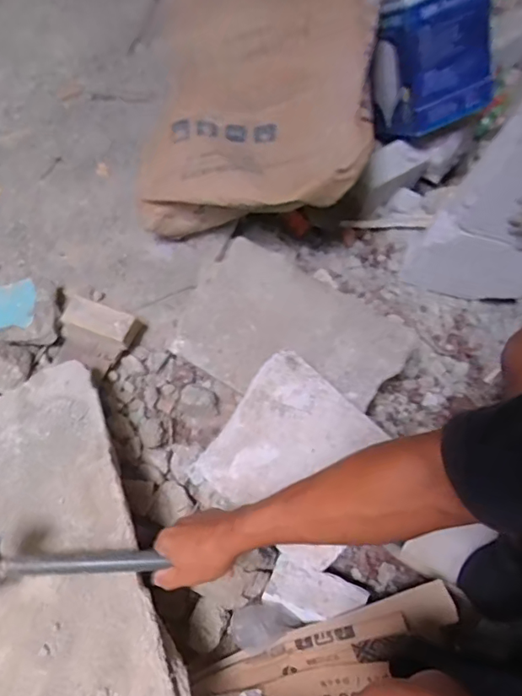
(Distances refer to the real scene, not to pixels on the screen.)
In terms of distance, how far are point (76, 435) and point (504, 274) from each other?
0.701 metres

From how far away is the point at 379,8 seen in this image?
0.934m

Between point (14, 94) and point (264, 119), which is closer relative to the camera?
point (264, 119)

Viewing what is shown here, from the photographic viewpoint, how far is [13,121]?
103.3 cm

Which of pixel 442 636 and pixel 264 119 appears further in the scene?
pixel 264 119

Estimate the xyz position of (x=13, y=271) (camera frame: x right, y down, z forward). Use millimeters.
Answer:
(-444, -133, 880)

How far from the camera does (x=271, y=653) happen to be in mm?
604

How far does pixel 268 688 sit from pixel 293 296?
52.9cm

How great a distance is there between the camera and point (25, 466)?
61.6 cm

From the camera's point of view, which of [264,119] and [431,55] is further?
[431,55]

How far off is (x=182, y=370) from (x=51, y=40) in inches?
34.95

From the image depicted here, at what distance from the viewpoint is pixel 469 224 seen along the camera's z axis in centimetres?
81.9

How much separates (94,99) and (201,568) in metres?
0.991

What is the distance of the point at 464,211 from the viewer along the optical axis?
0.810 meters

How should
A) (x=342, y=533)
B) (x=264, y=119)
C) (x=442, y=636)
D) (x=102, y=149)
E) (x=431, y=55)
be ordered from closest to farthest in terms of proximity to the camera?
(x=342, y=533), (x=442, y=636), (x=264, y=119), (x=431, y=55), (x=102, y=149)

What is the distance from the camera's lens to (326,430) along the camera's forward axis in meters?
0.632

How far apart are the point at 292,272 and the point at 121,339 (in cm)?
27.6

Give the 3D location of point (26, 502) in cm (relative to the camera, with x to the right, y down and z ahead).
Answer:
(-29.8, 19.7, 58.7)

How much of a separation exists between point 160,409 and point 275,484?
0.254m

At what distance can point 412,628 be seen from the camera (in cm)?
57.3

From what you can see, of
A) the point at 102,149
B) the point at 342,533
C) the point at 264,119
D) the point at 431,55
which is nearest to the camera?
the point at 342,533

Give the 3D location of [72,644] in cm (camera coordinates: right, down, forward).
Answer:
(-20.4, 32.3, 48.9)

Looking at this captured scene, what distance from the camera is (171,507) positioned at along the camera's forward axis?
2.304 ft
